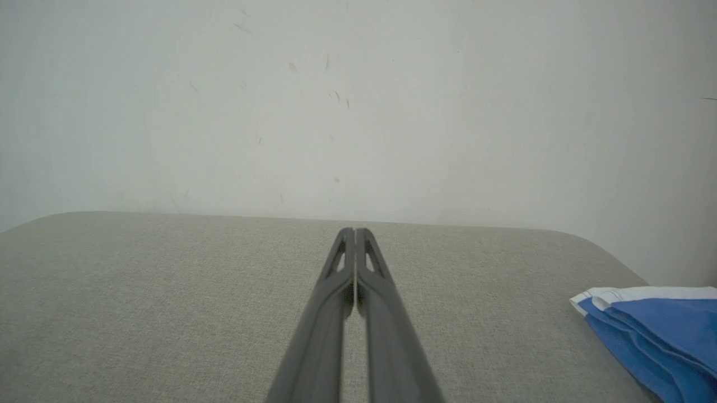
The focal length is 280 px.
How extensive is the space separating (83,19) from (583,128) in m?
0.951

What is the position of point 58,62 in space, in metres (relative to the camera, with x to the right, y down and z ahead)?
(-0.617, -0.328, 0.520)

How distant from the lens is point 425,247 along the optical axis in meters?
0.398

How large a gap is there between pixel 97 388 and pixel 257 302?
0.452 feet

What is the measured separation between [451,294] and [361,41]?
42.6cm

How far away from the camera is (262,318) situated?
26.6 cm

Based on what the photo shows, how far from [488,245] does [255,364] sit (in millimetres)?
344

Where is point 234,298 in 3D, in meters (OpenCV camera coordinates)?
(-0.133, 0.081, 0.291)

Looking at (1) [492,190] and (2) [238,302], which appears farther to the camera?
(1) [492,190]

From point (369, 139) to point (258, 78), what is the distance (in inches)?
9.13

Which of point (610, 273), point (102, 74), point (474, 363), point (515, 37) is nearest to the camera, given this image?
point (474, 363)

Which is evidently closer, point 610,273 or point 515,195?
point 610,273

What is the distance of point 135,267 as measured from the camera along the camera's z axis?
33.8 cm

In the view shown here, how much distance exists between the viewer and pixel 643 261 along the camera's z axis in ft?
1.882

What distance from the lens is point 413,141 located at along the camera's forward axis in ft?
1.711

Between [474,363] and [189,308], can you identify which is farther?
[189,308]

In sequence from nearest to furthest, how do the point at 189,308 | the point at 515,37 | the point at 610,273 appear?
1. the point at 189,308
2. the point at 610,273
3. the point at 515,37

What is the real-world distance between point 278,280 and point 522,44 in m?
0.519

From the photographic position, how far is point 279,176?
1.911 ft

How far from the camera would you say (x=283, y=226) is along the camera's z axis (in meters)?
0.466

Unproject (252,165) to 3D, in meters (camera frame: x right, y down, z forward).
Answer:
(-0.226, -0.119, 0.579)

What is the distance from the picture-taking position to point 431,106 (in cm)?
49.0

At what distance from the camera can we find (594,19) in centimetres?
40.7
